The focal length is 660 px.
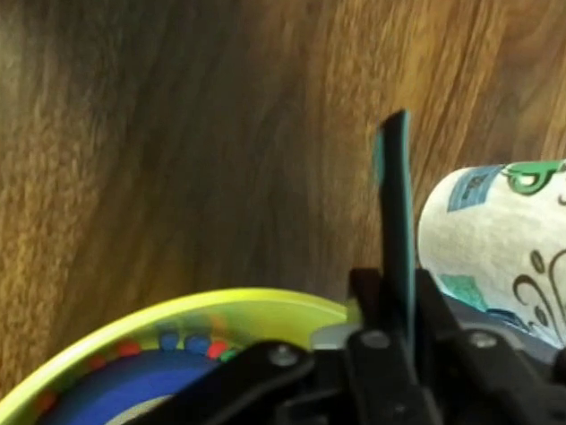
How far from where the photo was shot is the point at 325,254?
270 mm

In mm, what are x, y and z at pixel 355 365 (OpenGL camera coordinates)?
(13, -27, -117)

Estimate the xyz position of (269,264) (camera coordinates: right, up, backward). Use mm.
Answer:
(-6, -20, -257)

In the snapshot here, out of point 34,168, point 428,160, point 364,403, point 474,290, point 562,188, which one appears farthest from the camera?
point 428,160

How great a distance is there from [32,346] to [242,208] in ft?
0.291

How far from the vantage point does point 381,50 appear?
0.272 m

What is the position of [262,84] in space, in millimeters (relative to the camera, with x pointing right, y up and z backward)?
(-8, 47, -247)

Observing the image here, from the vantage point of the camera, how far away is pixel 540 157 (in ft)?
1.063

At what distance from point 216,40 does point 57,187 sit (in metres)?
0.076

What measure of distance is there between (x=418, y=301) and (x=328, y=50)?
0.138 m

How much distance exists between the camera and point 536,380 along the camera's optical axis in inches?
4.23

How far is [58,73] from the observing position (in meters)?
0.211

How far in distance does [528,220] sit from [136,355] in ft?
0.478

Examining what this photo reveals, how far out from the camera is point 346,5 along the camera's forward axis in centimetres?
26.2

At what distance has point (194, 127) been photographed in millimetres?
236

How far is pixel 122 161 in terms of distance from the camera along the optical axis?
0.737 feet

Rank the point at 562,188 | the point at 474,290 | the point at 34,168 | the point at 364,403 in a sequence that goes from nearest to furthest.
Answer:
the point at 364,403, the point at 34,168, the point at 562,188, the point at 474,290

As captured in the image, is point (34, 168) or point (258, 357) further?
point (34, 168)

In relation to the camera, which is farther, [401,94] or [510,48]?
[510,48]

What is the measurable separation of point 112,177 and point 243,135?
5.2 centimetres

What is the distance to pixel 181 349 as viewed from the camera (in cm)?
23.4

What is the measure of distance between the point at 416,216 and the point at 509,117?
68 mm

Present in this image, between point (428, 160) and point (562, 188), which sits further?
point (428, 160)
